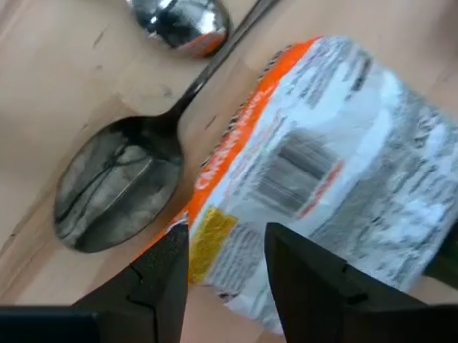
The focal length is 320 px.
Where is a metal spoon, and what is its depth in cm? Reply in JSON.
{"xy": [186, 22], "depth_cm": 14.0}
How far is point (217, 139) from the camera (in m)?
0.156
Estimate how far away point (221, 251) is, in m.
0.125
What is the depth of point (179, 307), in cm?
8.5
